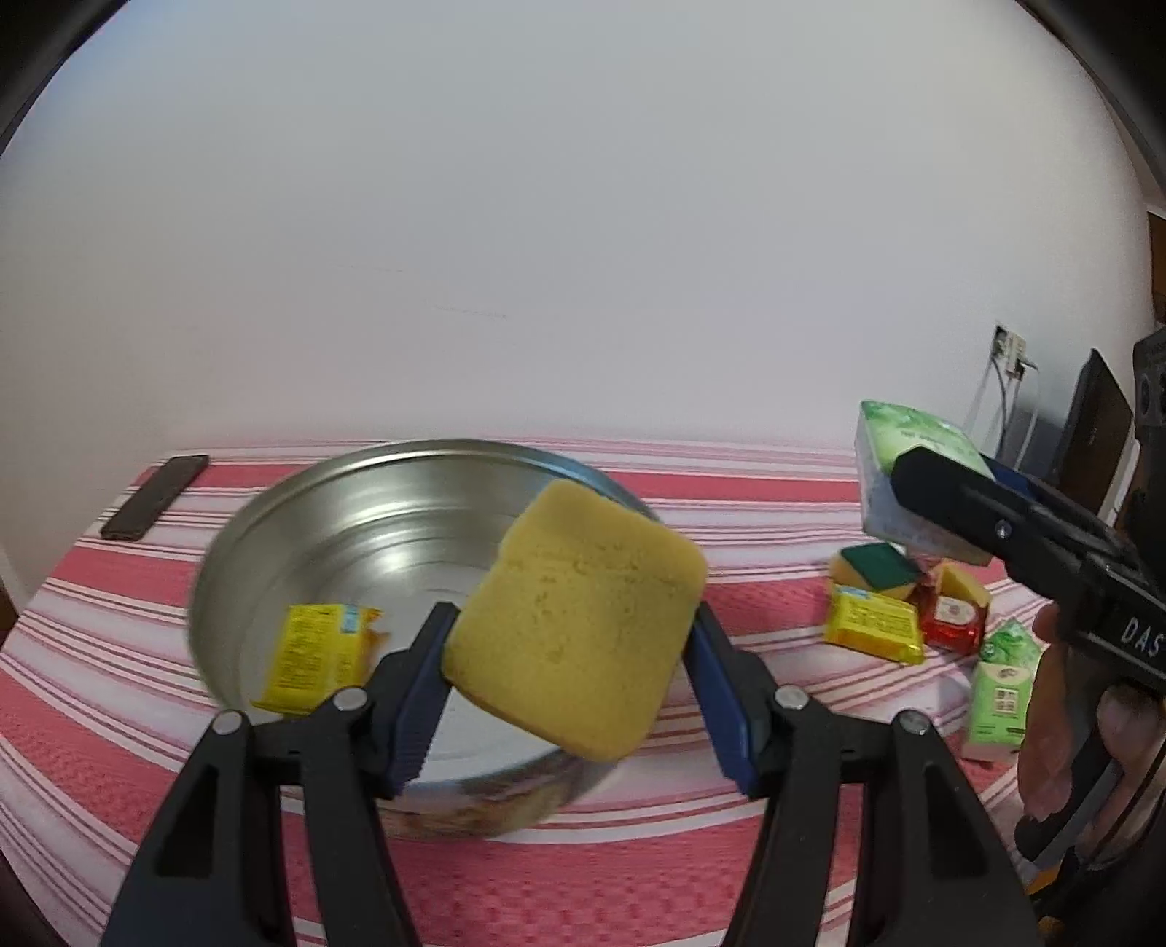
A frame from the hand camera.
### Tell me the width of the yellow sponge at pixel column 568, row 642 in the real world. Use millimetres. Tell me briefly.
roughly 55 mm

### As seen in the photo, which lies farther from the camera: the yellow pack at pixel column 868, row 623 or the yellow sponge at pixel column 568, row 642? Tell me briefly.
The yellow pack is further.

